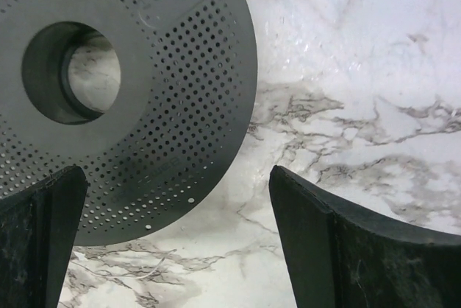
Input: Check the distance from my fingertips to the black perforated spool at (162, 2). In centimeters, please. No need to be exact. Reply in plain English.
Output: From the fingertips, the distance to the black perforated spool at (162, 2) comes to 9 cm.
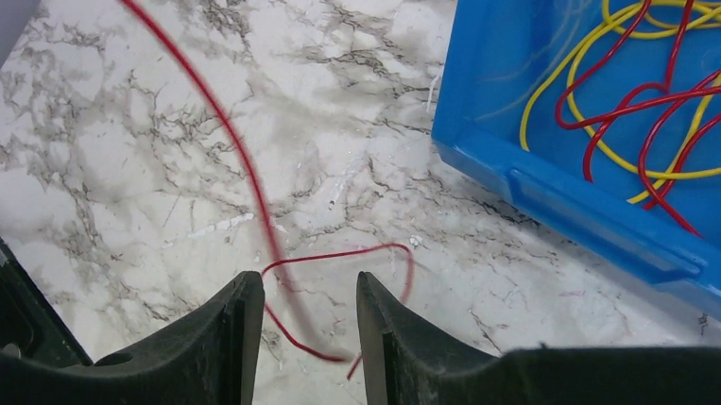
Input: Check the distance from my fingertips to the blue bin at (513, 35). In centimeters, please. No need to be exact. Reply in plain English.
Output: From the fingertips, the distance to the blue bin at (513, 35) comes to 13 cm.
